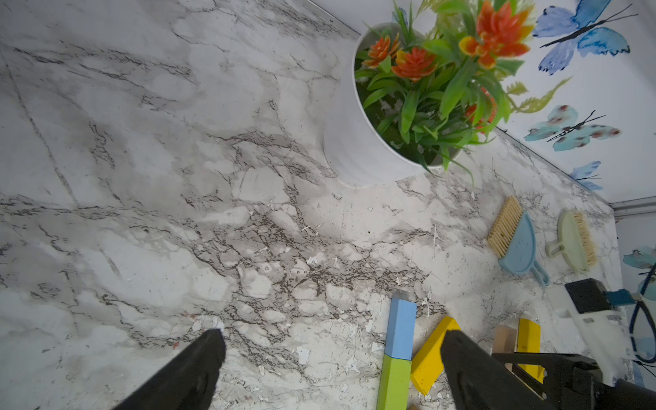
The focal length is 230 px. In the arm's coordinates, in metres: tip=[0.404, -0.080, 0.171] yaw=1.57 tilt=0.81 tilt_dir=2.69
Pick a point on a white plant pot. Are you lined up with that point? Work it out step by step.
White plant pot: at (365, 163)
Spot straight below the gripper: (267, 297)
Offset right in the image ≈ 0.069 m
Offset up in the image ≈ 0.116 m
Image right, in the arm's axes = (cos(yaw), sin(yaw)) = (cos(1.57), sin(1.57)) = (0.001, 1.000)
Image up, in the arm's axes = (-sin(yaw), cos(yaw)) = (-1.000, 0.001)
Move = offset right × image right + offset up × image up = 0.069 × (0.001, 1.000) + 0.116 × (-1.000, 0.001) = (-0.116, 0.069) m
Target = tip + move = (0.404, -0.080) + (-0.116, 0.069) = (0.288, -0.011) m
Distance to move = √((-0.116)² + 0.069²) = 0.135 m
Lined up (within 0.02 m)? 0.135 ≥ 0.02, so no
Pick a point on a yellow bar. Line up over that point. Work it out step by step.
Yellow bar: at (427, 369)
Spot straight below the gripper: (267, 297)
Offset right in the image ≈ 0.191 m
Offset up in the image ≈ -0.085 m
Image right, in the arm's axes = (cos(yaw), sin(yaw)) = (cos(1.57), sin(1.57)) = (0.001, 1.000)
Image up, in the arm's axes = (-sin(yaw), cos(yaw)) = (-1.000, 0.001)
Move = offset right × image right + offset up × image up = 0.191 × (0.001, 1.000) + (-0.085) × (-1.000, 0.001) = (0.085, 0.191) m
Target = tip + move = (0.404, -0.080) + (0.085, 0.191) = (0.489, 0.111) m
Distance to move = √(0.085² + 0.191²) = 0.209 m
Lined up already (within 0.02 m)? 0.209 ≥ 0.02, so no
